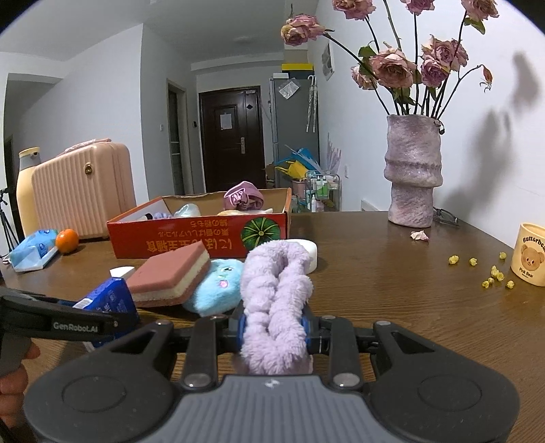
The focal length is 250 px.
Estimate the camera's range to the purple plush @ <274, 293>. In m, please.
around 0.12 m
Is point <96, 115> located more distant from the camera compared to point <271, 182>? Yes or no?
no
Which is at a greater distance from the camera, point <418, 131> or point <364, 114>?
point <364, 114>
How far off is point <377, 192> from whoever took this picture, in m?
around 1.23 m
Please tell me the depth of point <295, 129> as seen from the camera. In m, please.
around 2.77 m
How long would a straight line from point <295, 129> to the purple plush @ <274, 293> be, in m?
around 3.00 m
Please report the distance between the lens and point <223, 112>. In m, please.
around 4.20 m
